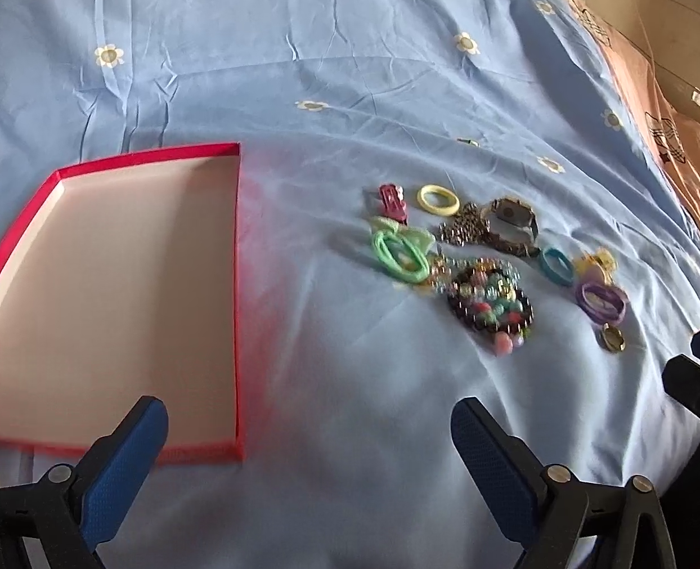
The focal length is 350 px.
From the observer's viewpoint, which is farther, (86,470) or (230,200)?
(230,200)

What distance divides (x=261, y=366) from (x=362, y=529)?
0.319 ft

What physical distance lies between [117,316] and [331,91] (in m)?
0.41

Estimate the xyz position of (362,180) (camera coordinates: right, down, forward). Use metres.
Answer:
(0.013, -0.095, 0.311)

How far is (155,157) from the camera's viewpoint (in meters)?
0.29

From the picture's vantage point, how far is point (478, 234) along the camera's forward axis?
0.28 metres

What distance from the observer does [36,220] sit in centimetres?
22.5

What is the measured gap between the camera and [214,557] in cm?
10.2

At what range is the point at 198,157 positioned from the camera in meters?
0.31

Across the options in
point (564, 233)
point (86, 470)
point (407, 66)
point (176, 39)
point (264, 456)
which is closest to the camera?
point (86, 470)

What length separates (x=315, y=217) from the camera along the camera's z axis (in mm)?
271

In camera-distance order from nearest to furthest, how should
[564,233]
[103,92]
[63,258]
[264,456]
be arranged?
[264,456]
[63,258]
[564,233]
[103,92]

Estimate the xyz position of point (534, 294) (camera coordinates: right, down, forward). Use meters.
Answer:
(0.136, 0.005, 0.229)

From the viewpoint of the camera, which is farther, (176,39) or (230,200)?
(176,39)

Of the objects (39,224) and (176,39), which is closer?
(39,224)

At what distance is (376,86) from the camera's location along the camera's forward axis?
464 mm

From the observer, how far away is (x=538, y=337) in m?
0.20

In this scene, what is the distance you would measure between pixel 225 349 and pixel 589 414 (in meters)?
0.21

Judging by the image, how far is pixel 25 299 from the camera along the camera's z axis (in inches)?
6.97

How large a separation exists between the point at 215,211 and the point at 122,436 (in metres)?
0.22

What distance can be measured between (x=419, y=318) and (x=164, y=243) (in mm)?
191

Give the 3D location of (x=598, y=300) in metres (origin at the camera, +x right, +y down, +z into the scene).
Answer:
(0.196, 0.010, 0.220)

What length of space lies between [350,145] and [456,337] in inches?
8.82
